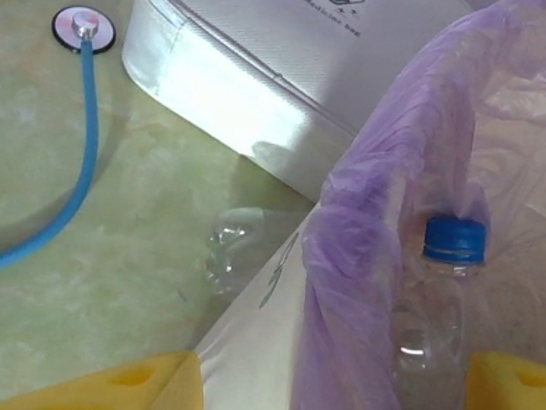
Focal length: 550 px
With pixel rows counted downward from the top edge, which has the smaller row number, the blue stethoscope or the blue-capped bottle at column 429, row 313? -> the blue stethoscope
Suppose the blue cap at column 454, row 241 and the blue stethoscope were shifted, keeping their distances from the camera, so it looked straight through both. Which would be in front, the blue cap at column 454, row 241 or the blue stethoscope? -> the blue cap
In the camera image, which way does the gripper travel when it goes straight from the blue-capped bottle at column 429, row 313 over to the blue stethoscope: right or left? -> left
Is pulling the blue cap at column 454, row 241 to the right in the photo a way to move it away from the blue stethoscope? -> yes
